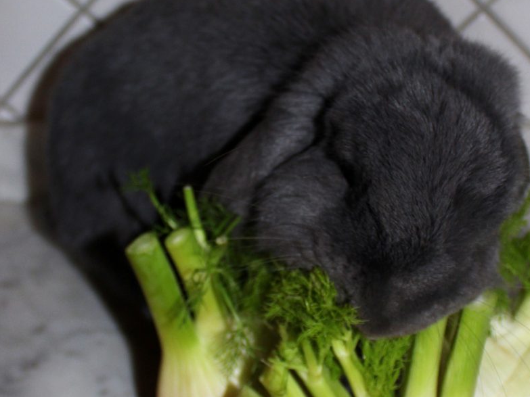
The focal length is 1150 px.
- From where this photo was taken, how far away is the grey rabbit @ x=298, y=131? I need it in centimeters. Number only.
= 61.1
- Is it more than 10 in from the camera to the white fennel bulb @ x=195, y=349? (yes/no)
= Yes
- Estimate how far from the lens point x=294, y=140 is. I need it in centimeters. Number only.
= 61.2
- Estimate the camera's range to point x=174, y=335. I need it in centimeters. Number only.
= 62.4
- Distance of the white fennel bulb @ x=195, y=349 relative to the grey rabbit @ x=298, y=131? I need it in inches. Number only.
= 5.1
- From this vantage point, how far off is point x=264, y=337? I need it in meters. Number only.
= 0.623
